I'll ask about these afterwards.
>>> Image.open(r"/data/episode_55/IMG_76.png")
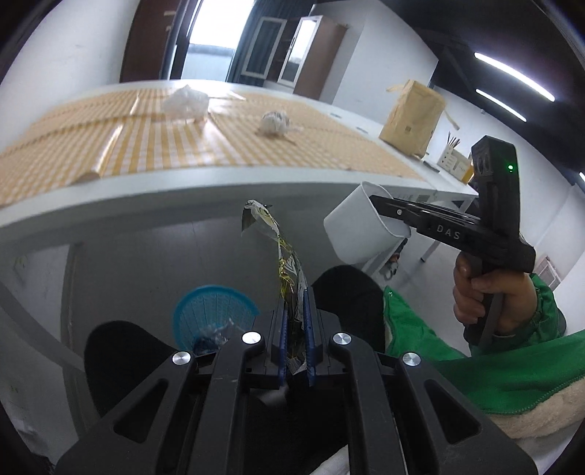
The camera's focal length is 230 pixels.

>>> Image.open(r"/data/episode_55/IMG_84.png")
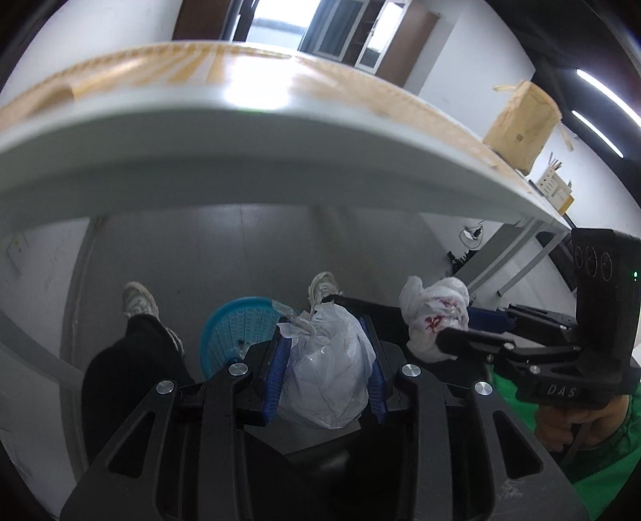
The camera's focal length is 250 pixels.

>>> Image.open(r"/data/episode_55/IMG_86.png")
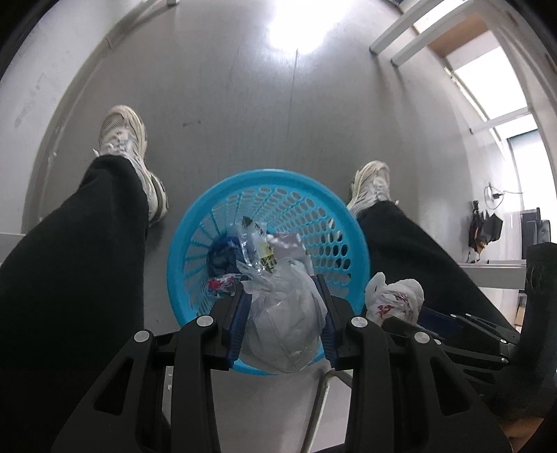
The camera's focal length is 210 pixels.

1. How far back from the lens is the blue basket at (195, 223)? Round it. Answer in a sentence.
It's about 24 cm away.
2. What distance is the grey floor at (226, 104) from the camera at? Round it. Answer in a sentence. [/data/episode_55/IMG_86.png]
The grey floor at (226, 104) sits about 50 cm away.
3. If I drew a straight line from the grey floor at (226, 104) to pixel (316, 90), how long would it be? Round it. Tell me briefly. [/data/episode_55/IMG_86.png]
Roughly 31 cm in a straight line.
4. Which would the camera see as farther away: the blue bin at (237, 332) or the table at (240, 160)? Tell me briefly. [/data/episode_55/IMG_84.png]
Farther: the blue bin
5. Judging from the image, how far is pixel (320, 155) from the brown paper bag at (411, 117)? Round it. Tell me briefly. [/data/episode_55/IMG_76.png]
Around 66 cm.
